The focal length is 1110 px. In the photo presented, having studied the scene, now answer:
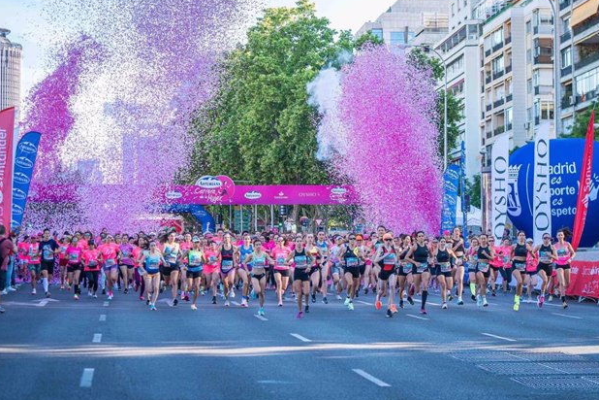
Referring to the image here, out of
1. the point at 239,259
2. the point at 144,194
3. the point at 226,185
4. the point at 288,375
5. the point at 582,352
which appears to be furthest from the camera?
the point at 226,185

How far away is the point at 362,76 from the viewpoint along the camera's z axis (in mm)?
52797

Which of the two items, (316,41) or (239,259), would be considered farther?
(316,41)

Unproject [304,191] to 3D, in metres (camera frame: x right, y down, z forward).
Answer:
(0.29, -0.45, 61.31)

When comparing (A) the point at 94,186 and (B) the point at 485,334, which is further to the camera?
(A) the point at 94,186

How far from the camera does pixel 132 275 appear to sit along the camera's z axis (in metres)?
37.5

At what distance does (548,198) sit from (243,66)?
35.2 metres

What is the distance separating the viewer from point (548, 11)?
77903mm

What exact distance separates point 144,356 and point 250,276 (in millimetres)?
12661

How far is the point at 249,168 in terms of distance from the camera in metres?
66.2

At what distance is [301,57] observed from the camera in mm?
63360

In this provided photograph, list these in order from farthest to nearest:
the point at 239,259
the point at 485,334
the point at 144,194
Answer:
the point at 144,194, the point at 239,259, the point at 485,334

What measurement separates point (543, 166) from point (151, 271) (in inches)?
544

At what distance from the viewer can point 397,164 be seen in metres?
49.6

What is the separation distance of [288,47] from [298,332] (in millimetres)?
45854

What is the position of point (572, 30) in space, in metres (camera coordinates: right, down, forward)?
(16.94, -10.50, 69.23)

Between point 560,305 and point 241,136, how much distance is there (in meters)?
39.4

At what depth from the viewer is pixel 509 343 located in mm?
17190

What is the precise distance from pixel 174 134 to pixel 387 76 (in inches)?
461

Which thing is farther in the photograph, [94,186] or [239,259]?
[94,186]

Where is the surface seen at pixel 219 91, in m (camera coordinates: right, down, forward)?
(-4.96, -6.71, 69.12)

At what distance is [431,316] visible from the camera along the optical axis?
23251mm

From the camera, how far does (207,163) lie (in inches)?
2907
